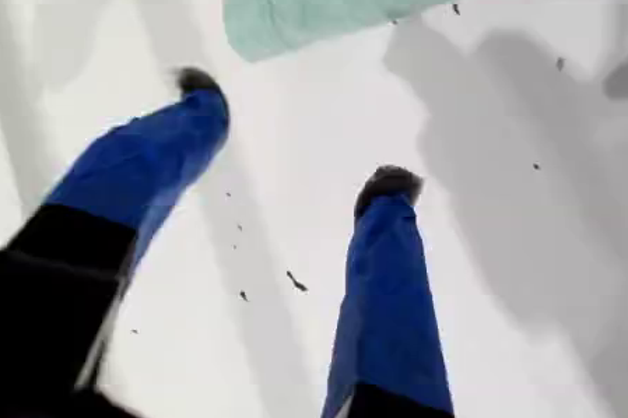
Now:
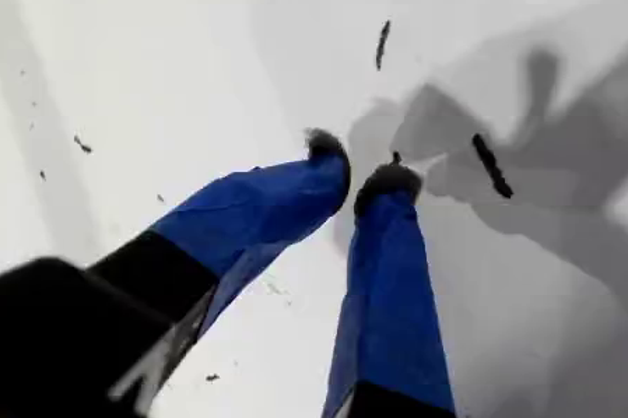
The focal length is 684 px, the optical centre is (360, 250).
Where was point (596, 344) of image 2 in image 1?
out of view
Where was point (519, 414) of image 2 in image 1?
out of view
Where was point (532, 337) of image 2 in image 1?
out of view
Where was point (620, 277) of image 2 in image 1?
out of view
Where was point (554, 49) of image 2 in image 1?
out of view
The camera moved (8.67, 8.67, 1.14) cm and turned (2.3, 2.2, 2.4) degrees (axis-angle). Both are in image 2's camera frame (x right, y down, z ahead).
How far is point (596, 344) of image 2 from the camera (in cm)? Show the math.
In image 1: out of view, so can't triangulate
Depth ≈ 17.8 cm
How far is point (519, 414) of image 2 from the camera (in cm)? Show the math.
In image 1: out of view, so can't triangulate
Depth ≈ 19.6 cm
